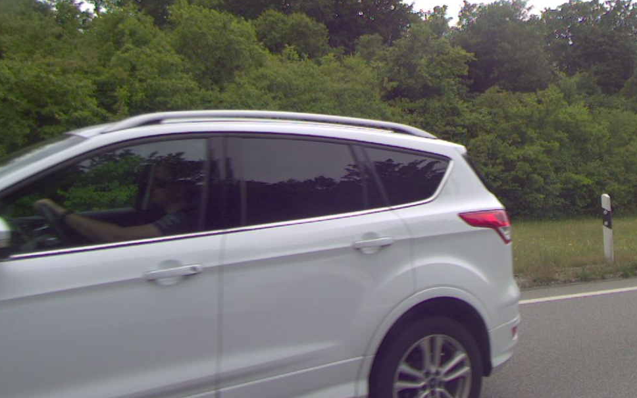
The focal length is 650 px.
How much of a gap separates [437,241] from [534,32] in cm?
6303

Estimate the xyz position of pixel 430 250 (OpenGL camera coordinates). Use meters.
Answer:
(0.59, -0.26, -3.37)

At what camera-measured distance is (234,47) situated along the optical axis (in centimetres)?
1921

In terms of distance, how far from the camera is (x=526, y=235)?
3688 mm

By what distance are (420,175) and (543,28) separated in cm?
7022

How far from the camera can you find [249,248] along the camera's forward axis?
119 inches

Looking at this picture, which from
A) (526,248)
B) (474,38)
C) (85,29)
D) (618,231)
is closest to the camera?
(526,248)

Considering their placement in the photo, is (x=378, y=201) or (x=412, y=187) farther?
(x=378, y=201)

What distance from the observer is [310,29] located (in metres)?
55.7

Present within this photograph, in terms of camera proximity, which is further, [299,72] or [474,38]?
[474,38]

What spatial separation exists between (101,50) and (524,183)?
16697mm

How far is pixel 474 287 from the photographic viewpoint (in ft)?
11.5

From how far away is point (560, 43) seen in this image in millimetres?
69496

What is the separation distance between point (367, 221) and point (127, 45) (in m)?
16.1

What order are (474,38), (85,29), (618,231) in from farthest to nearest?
1. (474,38)
2. (85,29)
3. (618,231)

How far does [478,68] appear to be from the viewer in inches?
2417

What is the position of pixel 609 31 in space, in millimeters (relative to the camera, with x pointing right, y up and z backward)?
(29096, 16060, -61669)

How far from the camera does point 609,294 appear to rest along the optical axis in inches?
159

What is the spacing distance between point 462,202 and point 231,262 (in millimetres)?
1382

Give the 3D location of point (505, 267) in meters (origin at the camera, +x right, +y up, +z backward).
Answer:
(1.06, -0.37, -3.60)

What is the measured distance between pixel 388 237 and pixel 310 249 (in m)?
0.44

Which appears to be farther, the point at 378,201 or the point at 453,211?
the point at 378,201

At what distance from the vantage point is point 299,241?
10.2ft
